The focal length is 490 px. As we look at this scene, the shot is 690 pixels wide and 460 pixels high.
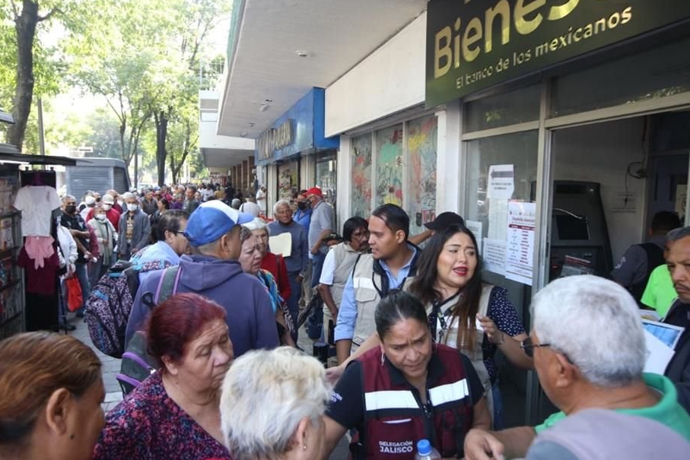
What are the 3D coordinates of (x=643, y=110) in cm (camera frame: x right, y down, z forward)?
(168, -67, 274)

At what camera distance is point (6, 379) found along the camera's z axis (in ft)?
3.94

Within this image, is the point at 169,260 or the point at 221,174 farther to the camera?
the point at 221,174

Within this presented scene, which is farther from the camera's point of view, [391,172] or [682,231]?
[391,172]

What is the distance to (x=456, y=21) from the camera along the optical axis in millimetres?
4156

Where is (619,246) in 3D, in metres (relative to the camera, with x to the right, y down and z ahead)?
(2.91, 0.18, 5.16)

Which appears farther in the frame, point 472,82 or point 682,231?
point 472,82

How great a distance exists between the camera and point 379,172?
715 centimetres

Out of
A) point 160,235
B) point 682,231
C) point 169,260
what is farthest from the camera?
point 160,235

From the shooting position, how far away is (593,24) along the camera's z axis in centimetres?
257

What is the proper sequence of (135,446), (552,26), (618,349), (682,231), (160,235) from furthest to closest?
(160,235), (552,26), (682,231), (135,446), (618,349)

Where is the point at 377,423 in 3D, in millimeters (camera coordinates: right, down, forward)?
(129, 762, 1932)

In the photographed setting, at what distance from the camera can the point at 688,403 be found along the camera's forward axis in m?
1.81

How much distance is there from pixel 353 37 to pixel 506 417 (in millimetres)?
4562

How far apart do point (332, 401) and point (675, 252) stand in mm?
1667

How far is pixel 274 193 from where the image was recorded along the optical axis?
1651 cm

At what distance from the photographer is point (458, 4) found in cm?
412

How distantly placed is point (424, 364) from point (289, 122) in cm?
1015

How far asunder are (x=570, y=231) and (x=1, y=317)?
19.8 ft

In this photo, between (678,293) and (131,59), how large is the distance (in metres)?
28.9

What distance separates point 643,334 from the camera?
1.29 m

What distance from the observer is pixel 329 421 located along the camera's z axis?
1.97 m

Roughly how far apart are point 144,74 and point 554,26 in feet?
91.7
